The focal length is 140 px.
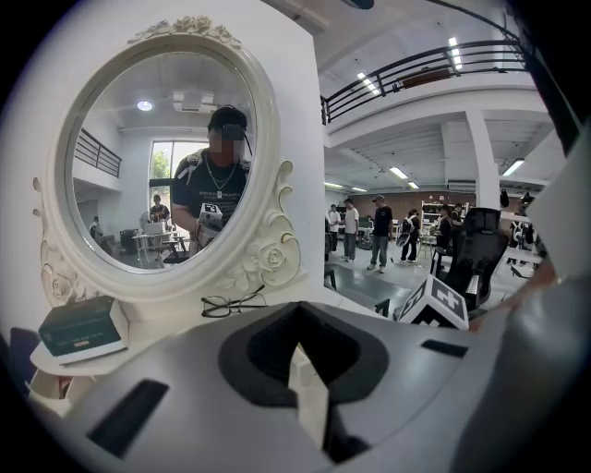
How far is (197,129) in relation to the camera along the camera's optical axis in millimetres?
215

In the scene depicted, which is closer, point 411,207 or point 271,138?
point 271,138

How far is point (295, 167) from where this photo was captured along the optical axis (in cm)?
36.7

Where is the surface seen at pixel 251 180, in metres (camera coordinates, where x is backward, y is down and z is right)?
(-0.274, -0.114, -0.094)

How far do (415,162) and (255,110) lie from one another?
16.125ft

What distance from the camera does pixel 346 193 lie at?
5048 mm

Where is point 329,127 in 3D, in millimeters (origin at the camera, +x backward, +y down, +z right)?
(-2440, -2221, 675)

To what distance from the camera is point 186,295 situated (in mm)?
218

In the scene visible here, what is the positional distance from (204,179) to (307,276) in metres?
0.36

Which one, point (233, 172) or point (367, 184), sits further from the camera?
point (367, 184)

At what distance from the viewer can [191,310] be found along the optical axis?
0.743 feet

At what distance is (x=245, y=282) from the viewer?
29.4 cm

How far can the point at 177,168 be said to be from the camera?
0.697ft

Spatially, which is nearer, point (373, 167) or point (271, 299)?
point (271, 299)

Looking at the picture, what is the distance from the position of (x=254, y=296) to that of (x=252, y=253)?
10.5cm

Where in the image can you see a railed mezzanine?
(434, 69)

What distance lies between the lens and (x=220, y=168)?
25.5 centimetres

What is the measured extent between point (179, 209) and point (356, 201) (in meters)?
6.00
